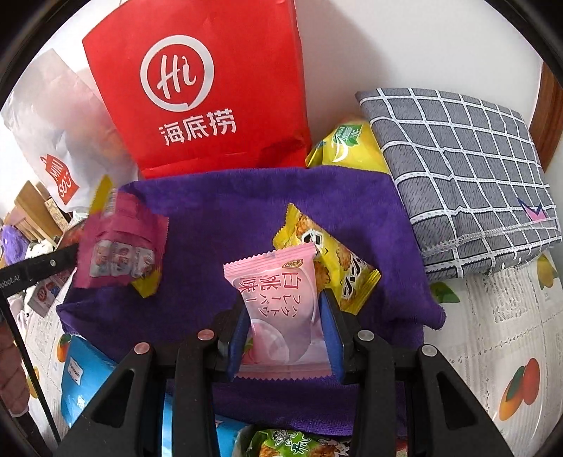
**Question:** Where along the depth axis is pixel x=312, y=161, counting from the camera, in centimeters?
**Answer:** Around 21.6 cm.

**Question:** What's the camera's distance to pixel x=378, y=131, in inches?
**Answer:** I'd estimate 7.4 in.

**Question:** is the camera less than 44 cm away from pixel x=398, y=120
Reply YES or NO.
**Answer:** YES

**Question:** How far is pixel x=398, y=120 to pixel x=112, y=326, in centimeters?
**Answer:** Around 36.8 cm, point to point.

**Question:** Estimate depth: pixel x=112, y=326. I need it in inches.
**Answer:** Somewhere near 6.0 in.

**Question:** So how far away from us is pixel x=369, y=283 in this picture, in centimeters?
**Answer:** Estimated at 15.2 cm.

